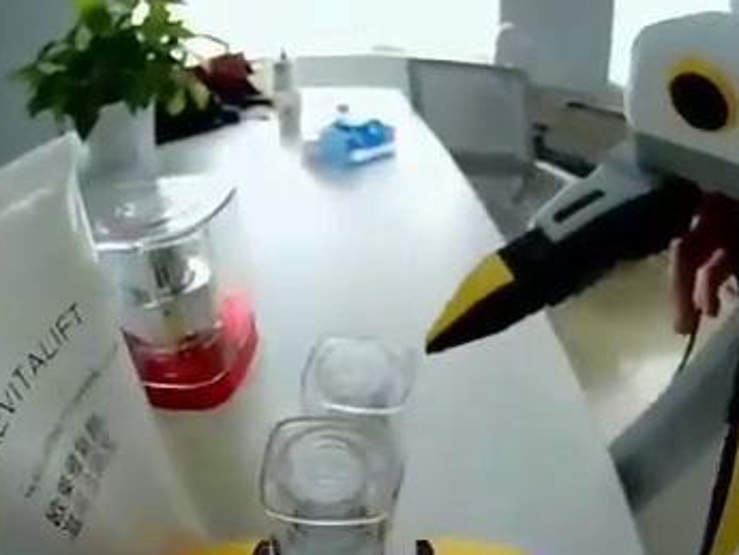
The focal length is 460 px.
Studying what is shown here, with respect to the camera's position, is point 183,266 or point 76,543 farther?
point 183,266

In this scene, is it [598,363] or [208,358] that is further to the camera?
[598,363]

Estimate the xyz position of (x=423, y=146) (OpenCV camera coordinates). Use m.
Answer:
(0.102, -0.245, 0.821)

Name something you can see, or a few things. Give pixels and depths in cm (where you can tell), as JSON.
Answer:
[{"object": "white REVITALIFT tube", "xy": [3, 397], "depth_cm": 4.6}, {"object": "red band", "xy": [198, 373]}, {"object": "potted plant", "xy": [121, 56], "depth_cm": 64.9}]

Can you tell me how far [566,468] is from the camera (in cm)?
22.4

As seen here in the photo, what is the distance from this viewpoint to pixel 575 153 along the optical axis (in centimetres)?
206.7

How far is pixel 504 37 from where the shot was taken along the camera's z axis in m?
1.908

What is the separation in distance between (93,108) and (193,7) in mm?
1577

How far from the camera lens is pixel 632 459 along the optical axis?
8.65 inches

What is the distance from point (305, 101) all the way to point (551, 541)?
1.336 meters

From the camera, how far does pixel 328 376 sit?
0.116m

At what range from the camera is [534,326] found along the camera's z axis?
1.113 ft

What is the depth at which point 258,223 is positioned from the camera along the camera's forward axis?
0.491 meters

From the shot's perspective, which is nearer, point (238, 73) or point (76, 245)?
point (76, 245)

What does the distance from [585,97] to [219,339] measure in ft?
8.109

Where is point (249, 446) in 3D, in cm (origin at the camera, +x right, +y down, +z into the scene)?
(-6.5, 9.2, 23.1)

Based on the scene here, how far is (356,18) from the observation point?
190.1 centimetres

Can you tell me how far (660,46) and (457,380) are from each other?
0.228 meters
